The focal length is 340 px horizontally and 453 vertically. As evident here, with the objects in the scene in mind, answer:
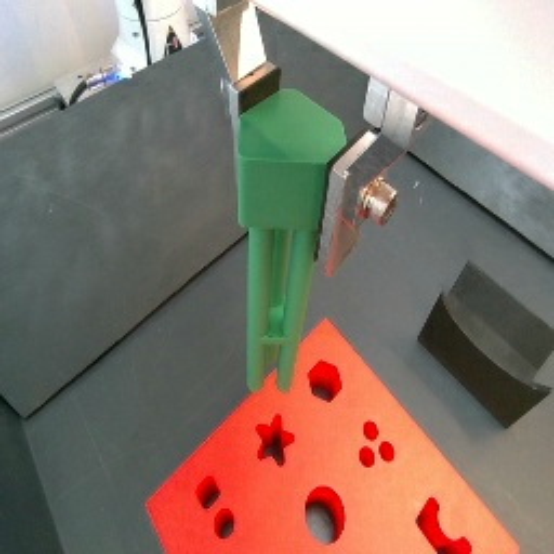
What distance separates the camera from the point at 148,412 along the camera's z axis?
38.4 cm

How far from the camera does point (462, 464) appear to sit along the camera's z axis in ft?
1.176

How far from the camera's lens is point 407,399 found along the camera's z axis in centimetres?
39.2

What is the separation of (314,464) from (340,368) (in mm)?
80

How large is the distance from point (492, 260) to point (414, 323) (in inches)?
6.17

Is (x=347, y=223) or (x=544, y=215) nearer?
(x=347, y=223)

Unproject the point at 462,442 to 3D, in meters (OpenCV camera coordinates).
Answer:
(0.210, 0.135, 0.369)

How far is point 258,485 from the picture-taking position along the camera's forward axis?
303 millimetres

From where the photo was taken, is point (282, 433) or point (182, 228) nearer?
point (282, 433)

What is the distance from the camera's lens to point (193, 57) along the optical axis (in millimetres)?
444

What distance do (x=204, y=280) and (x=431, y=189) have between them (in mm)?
386

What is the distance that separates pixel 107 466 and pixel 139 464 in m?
0.035

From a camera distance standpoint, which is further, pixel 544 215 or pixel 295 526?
pixel 544 215

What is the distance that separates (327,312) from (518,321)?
23.1cm

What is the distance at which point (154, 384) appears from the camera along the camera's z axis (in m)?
0.399

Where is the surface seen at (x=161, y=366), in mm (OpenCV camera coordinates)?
(-132, 79, 410)

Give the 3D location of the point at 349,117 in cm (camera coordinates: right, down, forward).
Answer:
(13.6, -20.8, 58.1)

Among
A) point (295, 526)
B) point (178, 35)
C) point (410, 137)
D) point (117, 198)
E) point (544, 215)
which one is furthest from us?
point (178, 35)

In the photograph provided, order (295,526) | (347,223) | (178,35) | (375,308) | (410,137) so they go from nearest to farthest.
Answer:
(410,137)
(347,223)
(295,526)
(375,308)
(178,35)

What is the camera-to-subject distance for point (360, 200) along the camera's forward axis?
0.117 meters

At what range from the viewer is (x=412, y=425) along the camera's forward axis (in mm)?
328

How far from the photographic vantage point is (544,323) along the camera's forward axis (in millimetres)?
396

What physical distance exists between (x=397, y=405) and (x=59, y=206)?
1.312 ft
